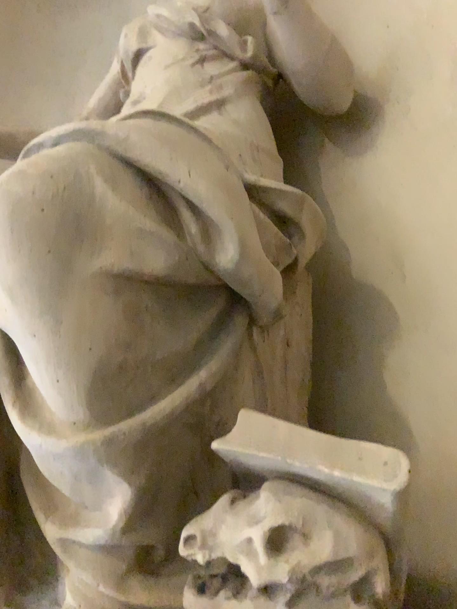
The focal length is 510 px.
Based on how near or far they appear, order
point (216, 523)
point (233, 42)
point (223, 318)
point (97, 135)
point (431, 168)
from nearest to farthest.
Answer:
point (216, 523) < point (97, 135) < point (223, 318) < point (431, 168) < point (233, 42)

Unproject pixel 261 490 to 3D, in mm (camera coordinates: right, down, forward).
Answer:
(66, 380, 1029)

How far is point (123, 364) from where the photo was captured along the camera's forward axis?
106 cm

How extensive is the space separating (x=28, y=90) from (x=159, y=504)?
2.77 meters

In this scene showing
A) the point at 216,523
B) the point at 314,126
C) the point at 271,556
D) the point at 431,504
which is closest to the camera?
the point at 271,556

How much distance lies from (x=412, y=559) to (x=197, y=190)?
1219 millimetres

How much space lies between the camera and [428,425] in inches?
59.4

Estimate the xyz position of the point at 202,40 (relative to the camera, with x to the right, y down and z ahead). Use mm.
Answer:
(-101, -974, 1880)

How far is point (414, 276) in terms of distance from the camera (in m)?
1.66

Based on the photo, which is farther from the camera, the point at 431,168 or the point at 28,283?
the point at 431,168

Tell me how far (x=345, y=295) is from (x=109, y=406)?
1123mm

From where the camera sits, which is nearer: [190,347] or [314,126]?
[190,347]

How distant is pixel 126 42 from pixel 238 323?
1.45 meters

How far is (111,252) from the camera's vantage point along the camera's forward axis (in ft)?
3.43

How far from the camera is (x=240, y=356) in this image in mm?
1383

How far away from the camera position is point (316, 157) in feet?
7.20

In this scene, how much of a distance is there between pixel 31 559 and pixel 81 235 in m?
0.82

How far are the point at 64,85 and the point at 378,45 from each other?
1.92m

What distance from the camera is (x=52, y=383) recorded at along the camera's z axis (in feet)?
3.37

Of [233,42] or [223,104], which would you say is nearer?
[223,104]

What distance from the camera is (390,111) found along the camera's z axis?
1909 mm

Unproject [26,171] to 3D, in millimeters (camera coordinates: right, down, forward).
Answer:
(-403, -261, 1004)

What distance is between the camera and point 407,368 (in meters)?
1.62
